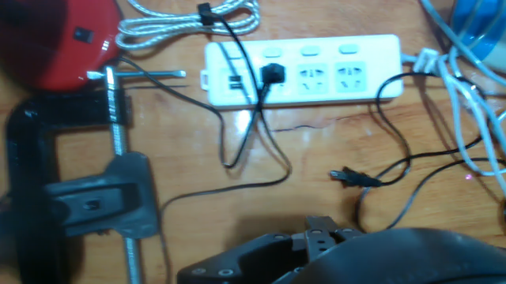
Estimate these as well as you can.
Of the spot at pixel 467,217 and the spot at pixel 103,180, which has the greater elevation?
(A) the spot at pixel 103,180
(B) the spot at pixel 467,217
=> (A) the spot at pixel 103,180
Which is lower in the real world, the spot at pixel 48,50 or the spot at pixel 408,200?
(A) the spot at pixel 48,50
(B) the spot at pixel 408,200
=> (B) the spot at pixel 408,200
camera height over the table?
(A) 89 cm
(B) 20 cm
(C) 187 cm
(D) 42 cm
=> (D) 42 cm
